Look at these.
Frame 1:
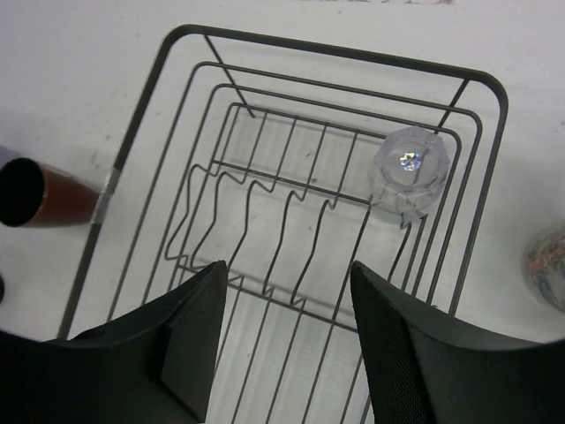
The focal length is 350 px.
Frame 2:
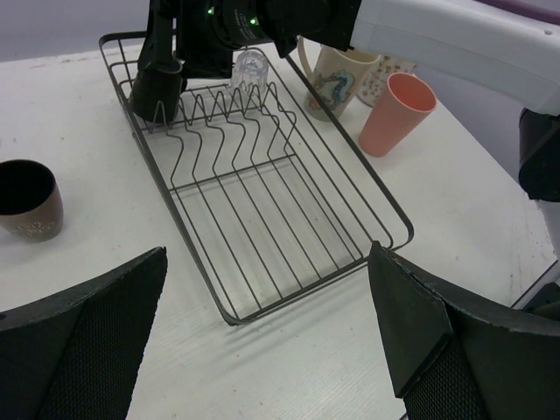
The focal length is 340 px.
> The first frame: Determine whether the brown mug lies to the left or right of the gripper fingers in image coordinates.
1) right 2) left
2) left
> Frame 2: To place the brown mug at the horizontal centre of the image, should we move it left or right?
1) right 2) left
1) right
